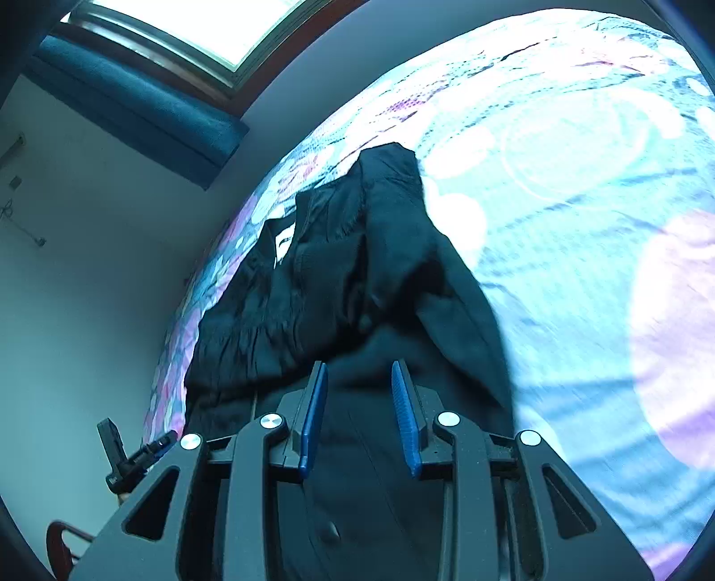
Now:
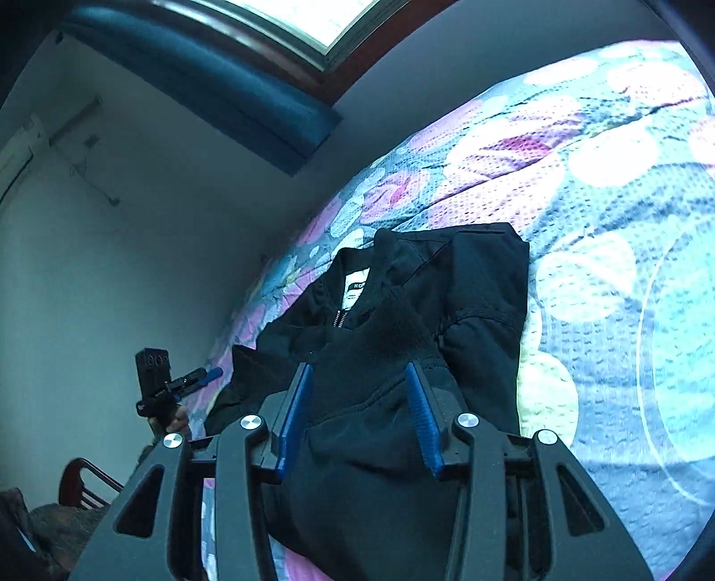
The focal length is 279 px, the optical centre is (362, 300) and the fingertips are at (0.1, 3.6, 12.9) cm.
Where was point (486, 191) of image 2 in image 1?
[380, 139]
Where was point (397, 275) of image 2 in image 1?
[320, 210]
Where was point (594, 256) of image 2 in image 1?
[461, 142]
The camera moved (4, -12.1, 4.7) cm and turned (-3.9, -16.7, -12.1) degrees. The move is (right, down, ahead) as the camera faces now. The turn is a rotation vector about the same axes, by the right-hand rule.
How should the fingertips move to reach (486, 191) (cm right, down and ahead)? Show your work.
Match in image 1: (380, 139)
Lens distortion: too large to triangulate
Depth ≈ 27.5 cm
Right of the camera ≈ 14.0 cm
Down from the camera ≈ -12.3 cm
Offset = (right, down, depth) − fingertips = (14.0, -12.3, 27.5) − (0.1, 3.6, 12.9) = (13.9, -15.9, 14.6) cm
Would the fingertips close on that exact spot? no
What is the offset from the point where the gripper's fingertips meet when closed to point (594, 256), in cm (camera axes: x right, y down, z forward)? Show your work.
Match in image 1: (461, 142)
Lens distortion: too large to triangulate
Depth ≈ 14.7 cm
Right of the camera ≈ 16.7 cm
Down from the camera ≈ -3.1 cm
Offset = (right, down, depth) − fingertips = (16.7, -3.1, 14.7) − (0.1, 3.6, 12.9) = (16.6, -6.7, 1.8) cm
Would the fingertips close on that exact spot? no
